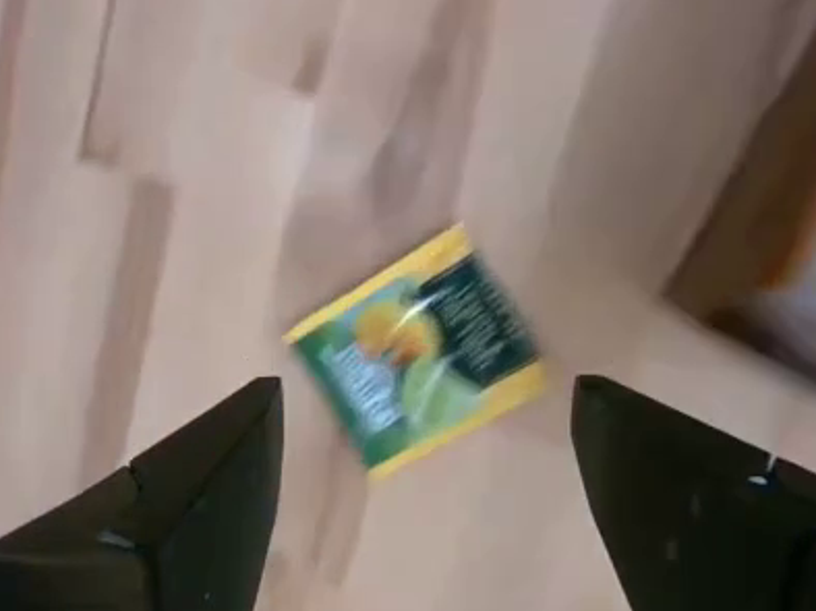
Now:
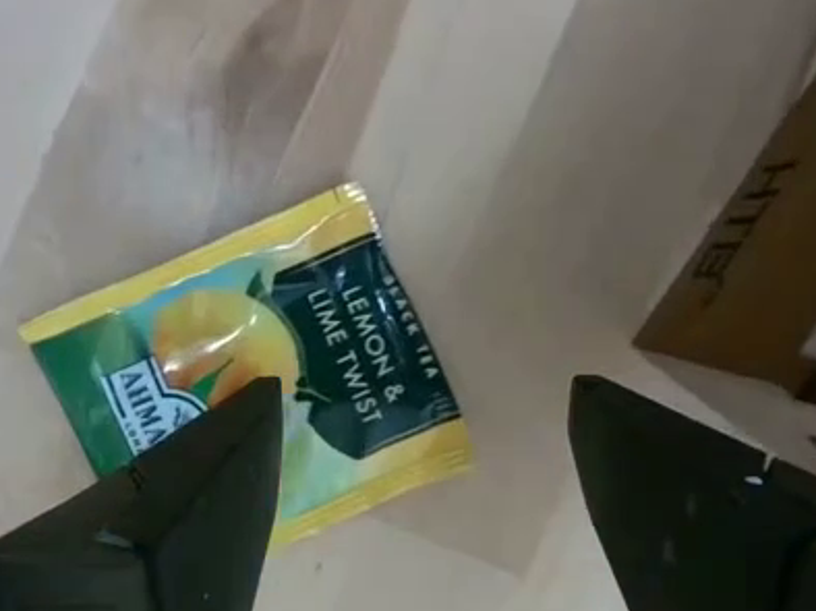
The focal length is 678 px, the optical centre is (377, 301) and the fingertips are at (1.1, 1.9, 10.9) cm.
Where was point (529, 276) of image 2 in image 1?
[578, 262]
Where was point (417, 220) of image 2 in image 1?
[499, 239]
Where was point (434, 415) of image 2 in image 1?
[524, 360]
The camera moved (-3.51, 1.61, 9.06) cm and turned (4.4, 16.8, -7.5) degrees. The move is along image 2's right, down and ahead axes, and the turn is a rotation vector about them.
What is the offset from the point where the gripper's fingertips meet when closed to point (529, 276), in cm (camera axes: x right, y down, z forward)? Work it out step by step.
In image 1: (578, 262)
Lens distortion: small
Corrected for the turn = (578, 262) rotated by (-4.4, -16.8, 7.5) degrees = (374, 328)
Parallax in x = 374 − 529 = -155 px
Pixels from centre = 374 − 377 = -3 px
Depth = (focal length × move right − pixels from centre × move ahead) ÷ parallax = (678 × (-3.51) − (-3) × 9.06) ÷ (-155) = (-2379.78 − (-27.18)) ÷ (-155) = -2352.6 ÷ (-155) = 15.2 cm
Right of the camera = (x − centre x) × depth ÷ focal length = (529 − 377) × 15.2 ÷ 678 = 3.4 cm
Down from the camera = (y − centre y) × depth ÷ focal length = (276 − 301) × 15.2 ÷ 678 = -0.6 cm
From the fingertips = (right, down, depth) − fingertips = (3.4, -0.6, 15.2) − (1.1, 1.9, 10.9) = (2.3, -2.5, 4.3) cm
Between the fingers? no
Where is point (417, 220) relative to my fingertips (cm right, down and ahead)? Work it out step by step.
In image 1: (499, 239)
Lens distortion: small
Corrected for the turn = (499, 239) rotated by (-4.4, -16.8, 7.5) degrees = (303, 295)
Parallax in x = 303 − 417 = -114 px
Pixels from centre = 303 − 377 = -74 px
Depth = (focal length × move right − pixels from centre × move ahead) ÷ parallax = (678 × (-3.51) − (-74) × 9.06) ÷ (-114) = (-2379.78 − (-670.44)) ÷ (-114) = -1709.34 ÷ (-114) = 15.0 cm
Right of the camera = (x − centre x) × depth ÷ focal length = (417 − 377) × 15.0 ÷ 678 = 0.9 cm
Down from the camera = (y − centre y) × depth ÷ focal length = (220 − 301) × 15.0 ÷ 678 = -1.8 cm
From the fingertips = (right, down, depth) − fingertips = (0.9, -1.8, 15.0) − (1.1, 1.9, 10.9) = (-0.2, -3.7, 4.1) cm
Between the fingers? no
